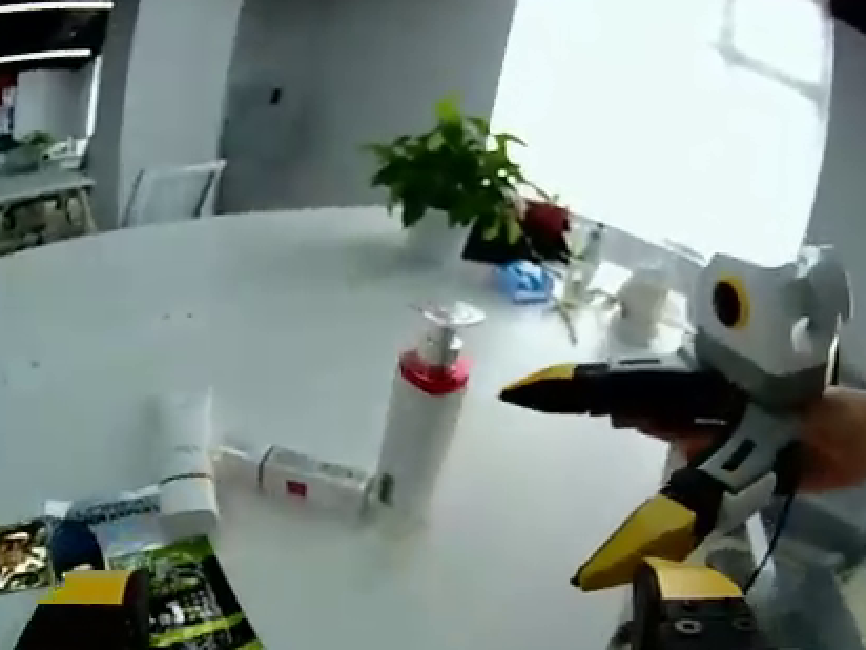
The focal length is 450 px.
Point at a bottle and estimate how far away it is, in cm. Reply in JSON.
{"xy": [429, 383], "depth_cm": 26.3}
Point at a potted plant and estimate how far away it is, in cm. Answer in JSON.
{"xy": [452, 179], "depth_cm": 85.2}
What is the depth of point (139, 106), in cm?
190.8
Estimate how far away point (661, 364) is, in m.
0.216
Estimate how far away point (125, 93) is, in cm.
179.3
